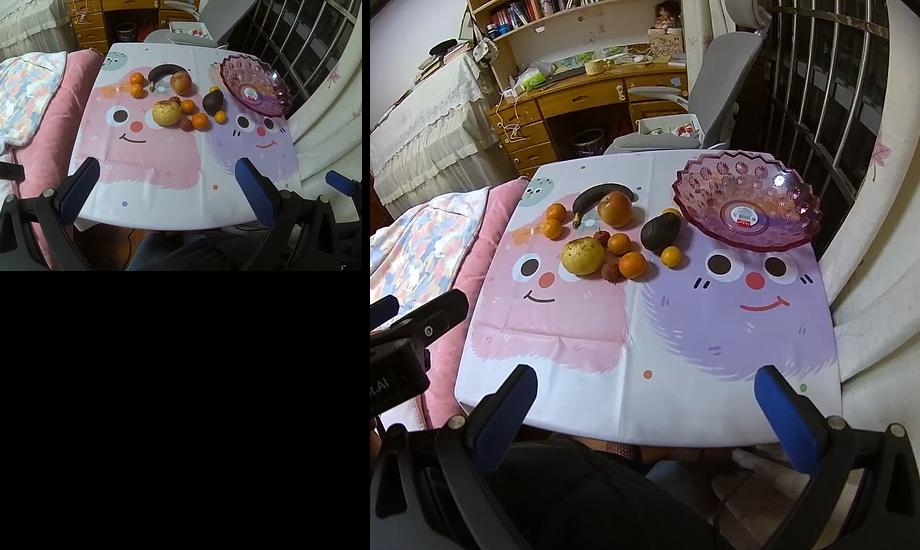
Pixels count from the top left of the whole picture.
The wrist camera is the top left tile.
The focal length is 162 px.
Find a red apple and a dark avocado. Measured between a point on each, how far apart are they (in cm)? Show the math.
Red apple: pixel (181, 83), depth ≈ 44.7 cm
Dark avocado: pixel (212, 102), depth ≈ 42.0 cm
Gap across the image ≈ 10.0 cm
Depth gap = 44.7 - 42.0 = 2.7 cm
Total distance = √(gap across the image² + depth gap²) = √(10.0² + 2.7²) = 10.4 cm
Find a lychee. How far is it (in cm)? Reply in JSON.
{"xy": [186, 125], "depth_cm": 40.5}
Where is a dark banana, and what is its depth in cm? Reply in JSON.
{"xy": [163, 71], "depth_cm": 51.5}
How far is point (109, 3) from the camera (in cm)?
104.8
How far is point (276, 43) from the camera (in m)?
0.626
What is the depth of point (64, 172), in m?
0.520
